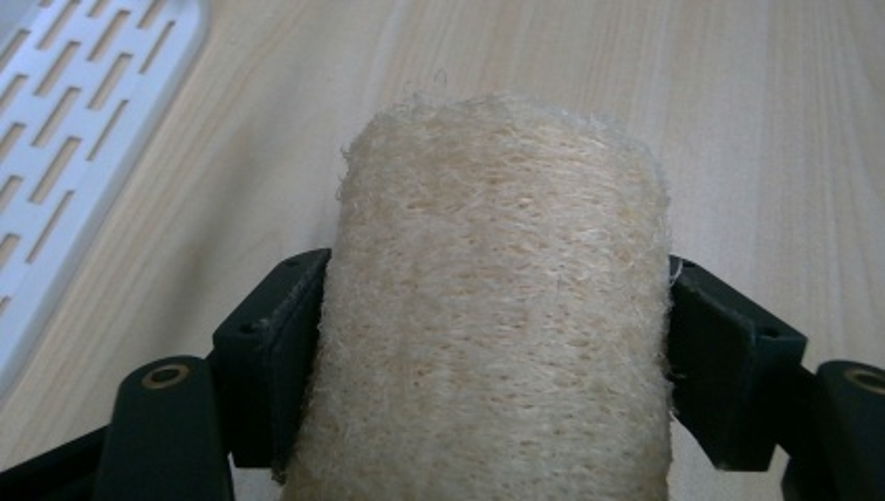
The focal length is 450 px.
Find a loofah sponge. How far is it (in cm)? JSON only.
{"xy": [495, 314], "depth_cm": 6.2}
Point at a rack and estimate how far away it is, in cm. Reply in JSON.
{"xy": [74, 136], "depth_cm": 13.4}
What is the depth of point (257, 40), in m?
0.148
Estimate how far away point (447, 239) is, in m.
0.067
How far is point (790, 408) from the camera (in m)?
0.067
